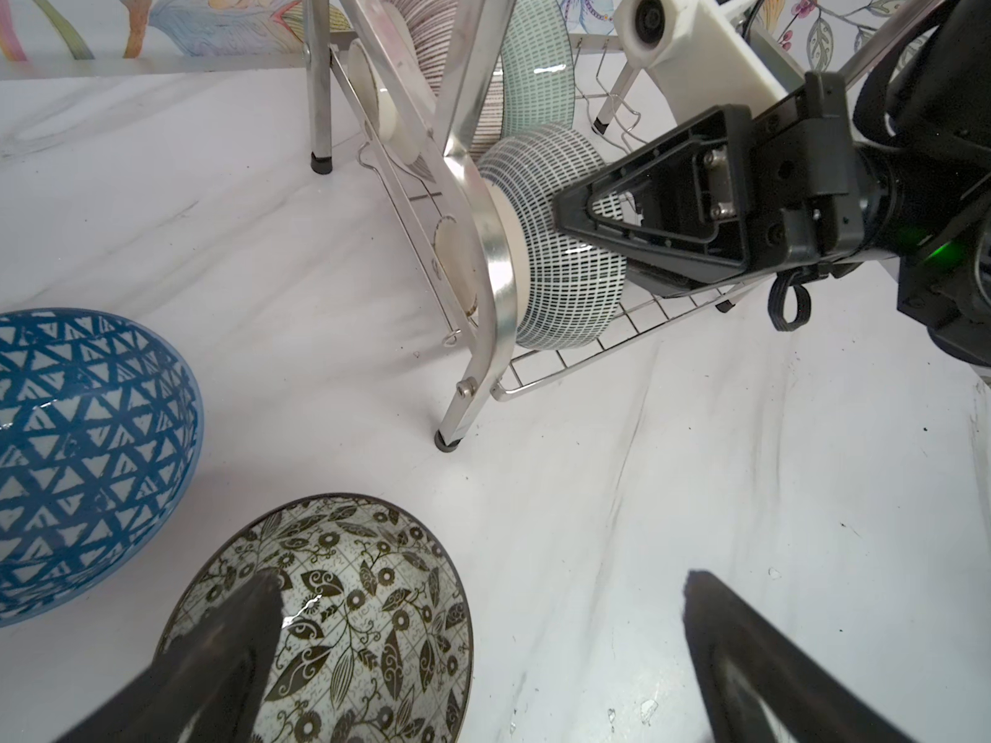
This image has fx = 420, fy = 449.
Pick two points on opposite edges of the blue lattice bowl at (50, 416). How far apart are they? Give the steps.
Physical size ≈ 11.6 cm
Edge pixels: (49, 309), (49, 608)
Size in pixels = 608 - 309 = 299 px
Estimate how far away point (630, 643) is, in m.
0.251
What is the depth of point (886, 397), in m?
0.424
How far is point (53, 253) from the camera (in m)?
0.246
